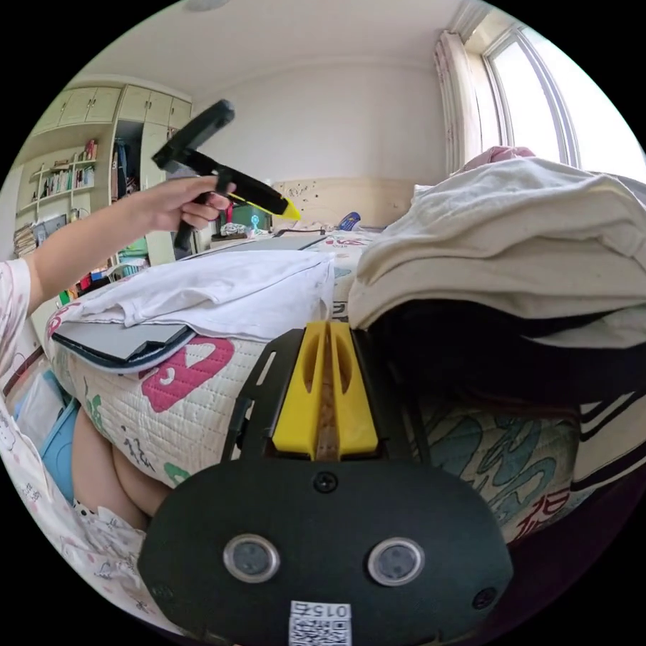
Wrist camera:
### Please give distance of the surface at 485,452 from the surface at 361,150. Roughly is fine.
3.6 meters

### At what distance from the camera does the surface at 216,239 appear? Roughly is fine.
2.6 meters

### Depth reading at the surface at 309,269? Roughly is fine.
0.5 meters

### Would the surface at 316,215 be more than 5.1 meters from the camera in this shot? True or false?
False

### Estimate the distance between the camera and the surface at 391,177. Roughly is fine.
2.5 meters

